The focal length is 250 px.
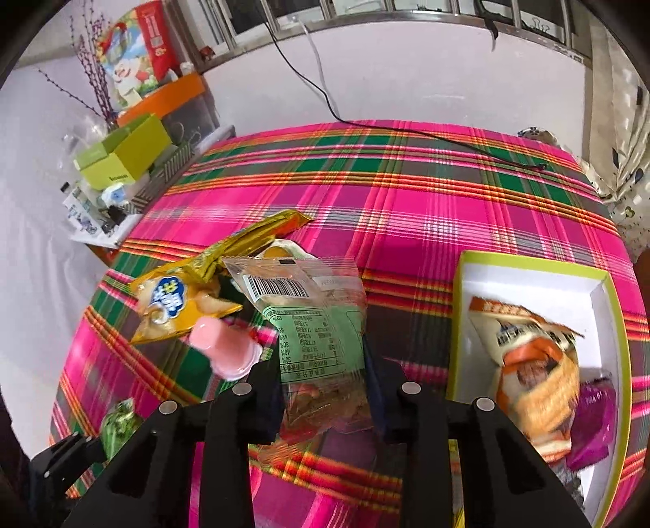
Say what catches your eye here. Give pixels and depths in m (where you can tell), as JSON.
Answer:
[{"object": "green label", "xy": [313, 325]}, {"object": "black cable", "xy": [427, 134]}, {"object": "bag", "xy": [179, 305], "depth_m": 0.165}, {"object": "cup", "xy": [224, 349], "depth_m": 0.151}, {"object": "orange packet", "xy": [532, 358], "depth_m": 0.080}]

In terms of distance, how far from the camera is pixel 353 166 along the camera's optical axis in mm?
292

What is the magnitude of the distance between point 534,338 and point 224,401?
13.4cm

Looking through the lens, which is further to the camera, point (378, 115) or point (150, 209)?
point (378, 115)

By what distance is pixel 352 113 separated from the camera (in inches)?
20.50

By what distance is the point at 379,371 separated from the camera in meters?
0.088

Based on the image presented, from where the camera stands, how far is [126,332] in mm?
223

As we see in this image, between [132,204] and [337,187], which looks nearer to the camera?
[337,187]

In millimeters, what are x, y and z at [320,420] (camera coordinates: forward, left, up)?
(98, 2, -64)

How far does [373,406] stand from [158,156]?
62.5cm

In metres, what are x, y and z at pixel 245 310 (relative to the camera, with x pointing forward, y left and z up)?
(0.203, 0.066, -0.029)

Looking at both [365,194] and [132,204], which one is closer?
[365,194]

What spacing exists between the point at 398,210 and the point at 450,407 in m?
0.197

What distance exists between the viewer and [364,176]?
27.5 cm

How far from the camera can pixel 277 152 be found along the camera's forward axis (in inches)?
14.53

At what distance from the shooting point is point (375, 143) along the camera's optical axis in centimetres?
32.2

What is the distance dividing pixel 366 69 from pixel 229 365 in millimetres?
606

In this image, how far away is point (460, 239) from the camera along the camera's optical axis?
0.195 meters
